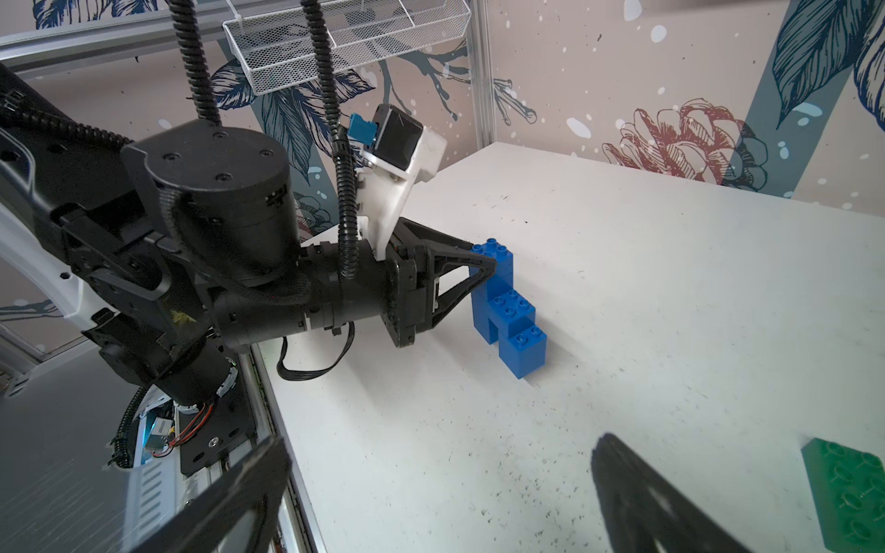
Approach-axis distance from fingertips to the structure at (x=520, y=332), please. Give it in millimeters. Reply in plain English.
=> 174 mm more.
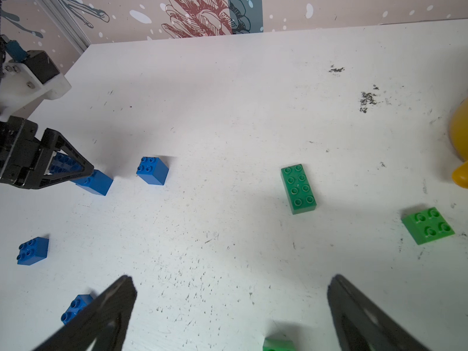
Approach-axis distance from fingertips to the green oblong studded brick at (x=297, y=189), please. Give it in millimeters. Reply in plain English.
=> 179 mm more.
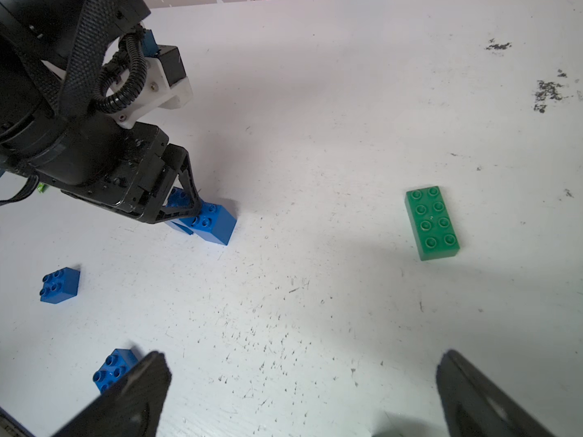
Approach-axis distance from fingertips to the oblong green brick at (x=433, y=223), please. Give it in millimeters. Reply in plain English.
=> 166 mm more.
